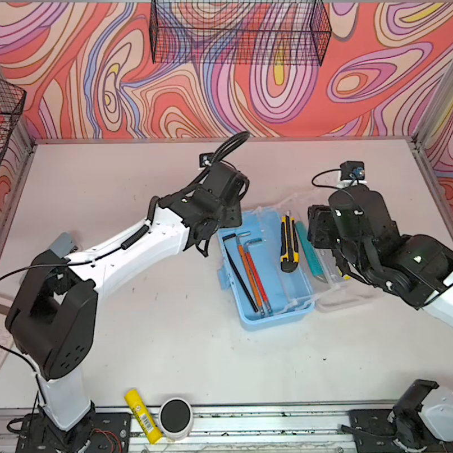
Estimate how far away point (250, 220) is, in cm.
97.7
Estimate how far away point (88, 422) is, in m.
0.662
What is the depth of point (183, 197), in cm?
64.5
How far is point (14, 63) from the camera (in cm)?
107.6
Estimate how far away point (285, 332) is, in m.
0.870
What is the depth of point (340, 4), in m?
0.978
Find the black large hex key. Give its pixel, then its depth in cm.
(226, 238), 101.4 cm
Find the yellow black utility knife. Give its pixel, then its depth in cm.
(289, 260), 88.1 cm
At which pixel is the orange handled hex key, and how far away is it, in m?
(263, 301), 0.910 m
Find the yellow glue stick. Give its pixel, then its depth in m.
(154, 433), 0.732 m
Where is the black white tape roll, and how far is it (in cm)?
(175, 414), 72.4 cm
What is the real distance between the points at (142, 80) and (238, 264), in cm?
55.9
